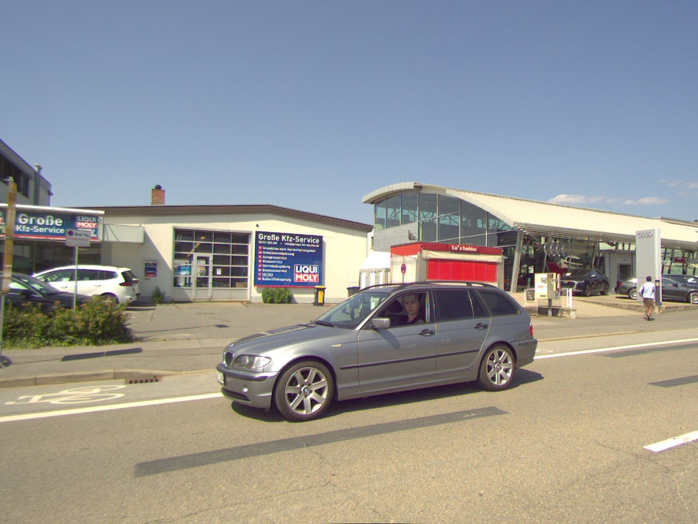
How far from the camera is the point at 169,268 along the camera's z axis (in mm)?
23030

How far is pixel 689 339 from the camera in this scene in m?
10.1

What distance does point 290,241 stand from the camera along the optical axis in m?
25.3

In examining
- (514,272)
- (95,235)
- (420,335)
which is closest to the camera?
(420,335)

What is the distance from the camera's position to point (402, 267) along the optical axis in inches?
685

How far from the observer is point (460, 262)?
17.4 meters

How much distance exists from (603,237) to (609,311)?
13.5 m

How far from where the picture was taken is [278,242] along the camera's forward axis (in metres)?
25.1

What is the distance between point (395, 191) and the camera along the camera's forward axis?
137 ft

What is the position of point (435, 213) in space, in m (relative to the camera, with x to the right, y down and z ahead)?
(7.30, -3.94, 35.81)

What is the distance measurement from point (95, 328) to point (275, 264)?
15217 mm

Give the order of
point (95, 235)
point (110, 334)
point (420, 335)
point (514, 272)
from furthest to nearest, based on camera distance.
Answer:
point (514, 272) → point (95, 235) → point (110, 334) → point (420, 335)

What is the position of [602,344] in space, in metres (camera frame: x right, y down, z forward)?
(5.97, 1.87, 9.72)

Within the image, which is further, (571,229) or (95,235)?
(571,229)

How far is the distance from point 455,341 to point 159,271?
2060cm

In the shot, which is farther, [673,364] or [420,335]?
[673,364]

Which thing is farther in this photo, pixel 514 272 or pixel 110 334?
pixel 514 272

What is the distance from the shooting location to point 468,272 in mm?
17623

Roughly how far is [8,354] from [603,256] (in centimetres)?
3320

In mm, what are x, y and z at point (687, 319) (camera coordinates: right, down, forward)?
(13290, 2165, 16030)

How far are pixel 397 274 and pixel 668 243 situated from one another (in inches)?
1102

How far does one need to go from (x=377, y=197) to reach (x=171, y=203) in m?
25.7

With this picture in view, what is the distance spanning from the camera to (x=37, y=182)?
42902mm
